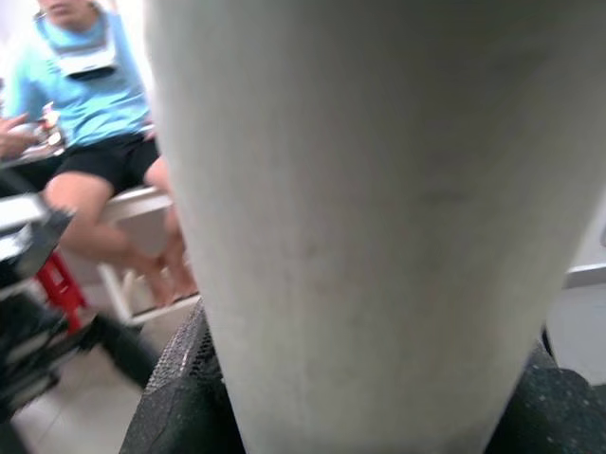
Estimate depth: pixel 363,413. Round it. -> 6cm
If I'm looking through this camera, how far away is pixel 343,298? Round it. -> 5cm
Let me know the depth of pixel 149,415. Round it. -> 6cm
